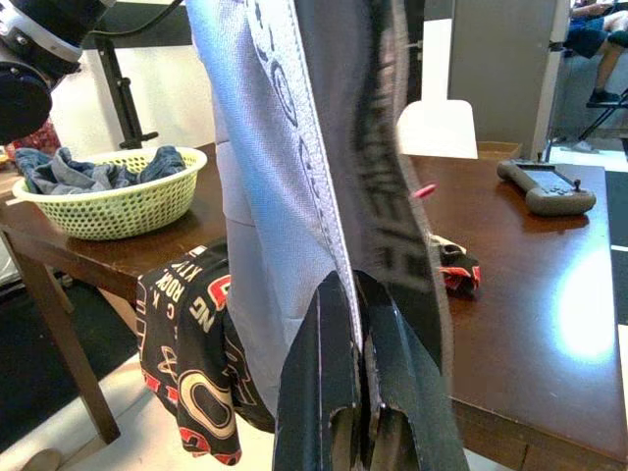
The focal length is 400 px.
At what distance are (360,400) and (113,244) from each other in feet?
2.063

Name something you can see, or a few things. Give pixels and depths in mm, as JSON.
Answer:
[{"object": "dark wooden table", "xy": [550, 295], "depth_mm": 414}]

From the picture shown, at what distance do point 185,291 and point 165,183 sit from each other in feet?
0.806

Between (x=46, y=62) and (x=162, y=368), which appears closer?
(x=46, y=62)

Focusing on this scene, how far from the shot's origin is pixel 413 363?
0.234 feet

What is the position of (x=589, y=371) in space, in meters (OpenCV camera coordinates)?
(0.224, 0.116, 0.322)

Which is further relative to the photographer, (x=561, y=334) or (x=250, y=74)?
(x=561, y=334)

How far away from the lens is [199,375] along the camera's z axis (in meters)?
0.418

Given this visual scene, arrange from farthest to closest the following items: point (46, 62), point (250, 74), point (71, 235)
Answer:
point (71, 235) > point (46, 62) > point (250, 74)

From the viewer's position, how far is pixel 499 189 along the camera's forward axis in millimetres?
699

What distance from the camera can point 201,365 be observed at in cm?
41.5

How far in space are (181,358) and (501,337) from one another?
1.059ft

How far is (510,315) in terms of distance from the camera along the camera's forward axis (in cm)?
39.0

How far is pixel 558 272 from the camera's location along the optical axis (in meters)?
0.452

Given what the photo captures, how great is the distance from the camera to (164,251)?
58.3 cm

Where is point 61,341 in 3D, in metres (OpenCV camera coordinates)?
(-0.582, 0.260, 0.911)

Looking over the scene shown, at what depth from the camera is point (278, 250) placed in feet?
0.435

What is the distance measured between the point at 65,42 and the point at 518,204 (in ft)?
2.038
